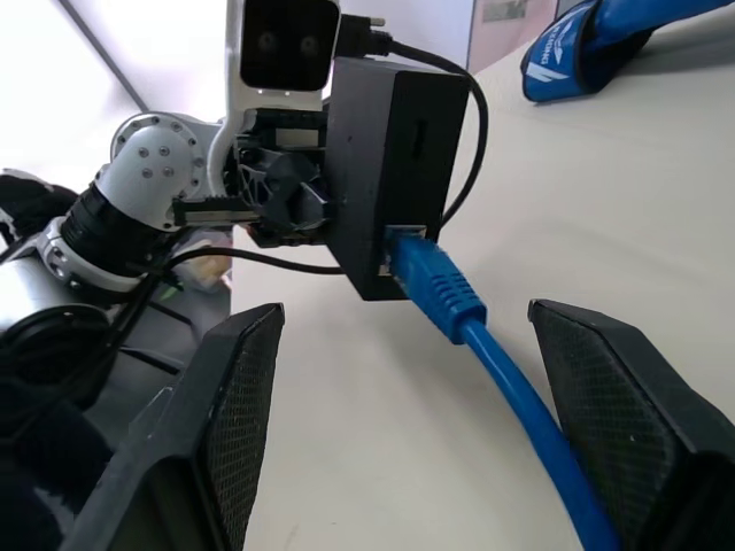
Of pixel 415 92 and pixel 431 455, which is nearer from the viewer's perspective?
pixel 415 92

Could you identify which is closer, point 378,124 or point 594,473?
point 594,473

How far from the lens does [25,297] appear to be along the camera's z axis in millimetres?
275

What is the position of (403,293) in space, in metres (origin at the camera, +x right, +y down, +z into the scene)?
(0.013, 0.006, 0.141)

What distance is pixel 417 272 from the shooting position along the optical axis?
0.120 m

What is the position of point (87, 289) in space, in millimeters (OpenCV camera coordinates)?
(-174, 9, 286)

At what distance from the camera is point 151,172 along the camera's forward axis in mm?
266

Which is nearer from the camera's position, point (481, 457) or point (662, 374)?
point (662, 374)

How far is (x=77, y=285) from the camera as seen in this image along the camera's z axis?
283 mm

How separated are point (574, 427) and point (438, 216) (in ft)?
0.228

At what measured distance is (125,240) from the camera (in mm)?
284

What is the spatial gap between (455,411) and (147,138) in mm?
234

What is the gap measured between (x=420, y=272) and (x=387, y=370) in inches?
7.15

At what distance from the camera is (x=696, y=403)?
0.061m

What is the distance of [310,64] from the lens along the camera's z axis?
200 millimetres

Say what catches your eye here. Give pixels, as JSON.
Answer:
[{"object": "blue Ethernet cable", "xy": [507, 378]}]

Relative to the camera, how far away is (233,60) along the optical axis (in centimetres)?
19.4

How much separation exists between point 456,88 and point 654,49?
509 mm
